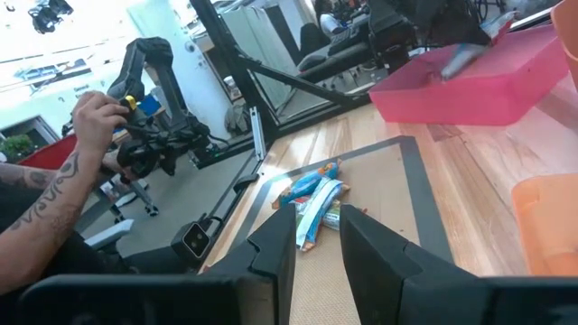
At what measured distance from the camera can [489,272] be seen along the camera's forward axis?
0.784 feet

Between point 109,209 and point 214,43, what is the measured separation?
332.0 centimetres

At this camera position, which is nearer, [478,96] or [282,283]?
[282,283]

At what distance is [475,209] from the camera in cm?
29.8

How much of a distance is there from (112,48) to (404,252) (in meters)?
4.231

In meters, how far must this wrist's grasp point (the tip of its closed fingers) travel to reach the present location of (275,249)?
0.042

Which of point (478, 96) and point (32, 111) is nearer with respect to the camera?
point (478, 96)

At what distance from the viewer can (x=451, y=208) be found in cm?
31.5

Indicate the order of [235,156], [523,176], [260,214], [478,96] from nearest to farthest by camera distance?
[523,176] → [478,96] → [260,214] → [235,156]

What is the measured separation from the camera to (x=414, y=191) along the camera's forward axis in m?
0.367

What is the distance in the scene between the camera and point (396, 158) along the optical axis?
45.3 centimetres

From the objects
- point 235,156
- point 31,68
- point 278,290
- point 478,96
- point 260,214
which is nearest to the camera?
point 278,290

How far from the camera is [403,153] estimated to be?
1.491ft

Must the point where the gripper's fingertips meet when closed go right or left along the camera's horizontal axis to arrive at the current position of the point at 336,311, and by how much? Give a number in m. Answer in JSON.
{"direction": "right", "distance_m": 0.033}

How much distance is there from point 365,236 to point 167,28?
12.940ft

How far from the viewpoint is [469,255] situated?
259 mm

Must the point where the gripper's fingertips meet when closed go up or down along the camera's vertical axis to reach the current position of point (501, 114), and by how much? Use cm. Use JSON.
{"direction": "up", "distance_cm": 8.4}

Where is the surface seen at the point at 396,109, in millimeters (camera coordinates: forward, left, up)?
(534, -196, 98)

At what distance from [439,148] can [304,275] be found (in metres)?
0.263

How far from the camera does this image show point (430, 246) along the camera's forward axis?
287 millimetres

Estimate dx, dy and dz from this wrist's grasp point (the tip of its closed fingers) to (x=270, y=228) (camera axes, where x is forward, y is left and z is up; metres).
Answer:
(-0.027, 0.016, 0.000)

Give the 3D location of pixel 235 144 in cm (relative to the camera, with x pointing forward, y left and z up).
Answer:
(93.2, 17.1, 6.0)

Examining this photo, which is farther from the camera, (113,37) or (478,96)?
(113,37)

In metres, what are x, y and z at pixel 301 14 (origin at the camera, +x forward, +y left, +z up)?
(3.518, -0.141, 1.790)

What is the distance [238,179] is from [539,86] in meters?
0.568

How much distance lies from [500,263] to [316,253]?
185 mm

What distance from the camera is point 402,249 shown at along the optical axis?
70 millimetres
